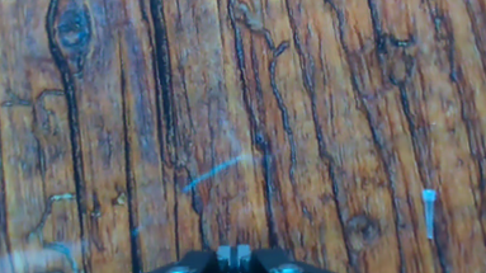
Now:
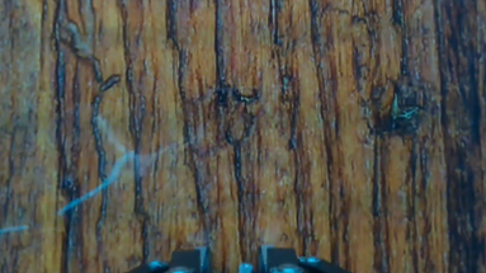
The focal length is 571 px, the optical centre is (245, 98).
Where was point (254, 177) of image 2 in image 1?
[422, 111]
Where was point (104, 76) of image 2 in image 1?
[276, 44]
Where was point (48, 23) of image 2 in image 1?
[223, 7]
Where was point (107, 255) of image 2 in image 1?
[302, 196]
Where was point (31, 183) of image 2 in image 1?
[229, 143]
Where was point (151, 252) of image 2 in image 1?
[340, 189]
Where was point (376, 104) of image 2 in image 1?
out of view
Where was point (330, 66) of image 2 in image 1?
[478, 1]
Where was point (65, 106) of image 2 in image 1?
[247, 74]
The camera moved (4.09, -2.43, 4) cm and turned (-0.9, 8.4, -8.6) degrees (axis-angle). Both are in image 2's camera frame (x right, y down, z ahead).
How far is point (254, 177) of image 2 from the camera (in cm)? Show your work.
Same point in image 1: (422, 111)
Lens distortion: small
With the camera's turn undone = (422, 111) rotated by (0.9, -8.4, 8.6) degrees = (331, 121)
Shift in x = 331 - 254 = 77 px
Pixels from centre = 331 - 245 = 86 px
Depth = (focal length * move right - pixels from centre * move ahead) / shift = (571 * 4.09 - 86 * 4) / 77 = (2335.39 - 344) / 77 = 1991.39 / 77 = 25.9 cm
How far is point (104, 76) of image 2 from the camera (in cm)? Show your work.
Same point in image 1: (276, 44)
Lens distortion: small
With the camera's turn undone = (276, 44) rotated by (0.9, -8.4, 8.6) degrees = (201, 34)
Shift in x = 201 - 104 = 97 px
Pixels from centre = 201 - 245 = -44 px
Depth = (focal length * move right - pixels from centre * move ahead) / shift = (571 * 4.09 - (-44) * 4) / 97 = (2335.39 - (-176)) / 97 = 2511.39 / 97 = 25.9 cm
